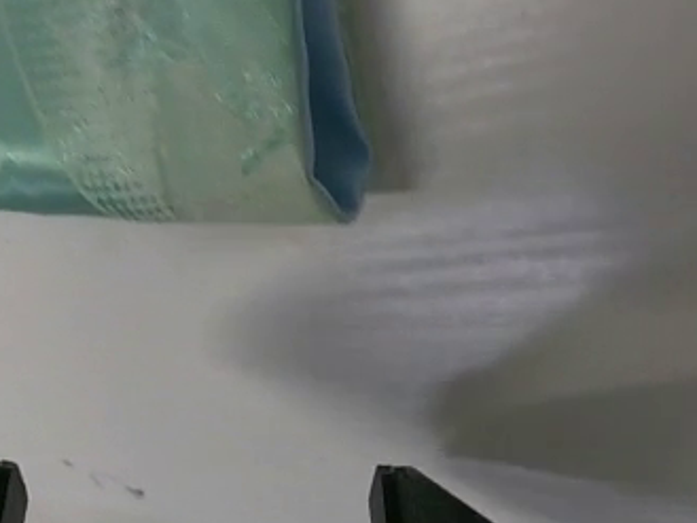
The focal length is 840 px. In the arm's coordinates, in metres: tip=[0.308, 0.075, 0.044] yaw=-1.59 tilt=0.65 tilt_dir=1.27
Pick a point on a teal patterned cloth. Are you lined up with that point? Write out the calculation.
Teal patterned cloth: pixel (96, 43)
Going straight down, the gripper lands at: (277, 400)
Offset right in the picture: about -0.037 m
Offset up in the picture: about 0.063 m
Picture right, in the arm's axes = (cos(yaw), sin(yaw)) = (cos(-1.59), sin(-1.59)) = (-0.019, -1.000)
Picture up, in the arm's axes = (-sin(yaw), cos(yaw)) = (1.000, -0.019)
Move = offset right * picture right + offset up * picture up = -0.037 * (-0.019, -1.000) + 0.063 * (1.000, -0.019) = (0.064, 0.036) m
Target = tip + move = (0.308, 0.075) + (0.064, 0.036) = (0.372, 0.111) m
Length of the move = sqrt(0.064^2 + 0.036^2) = 0.073 m
Lined up (within 0.02 m)? 0.073 >= 0.02, so no
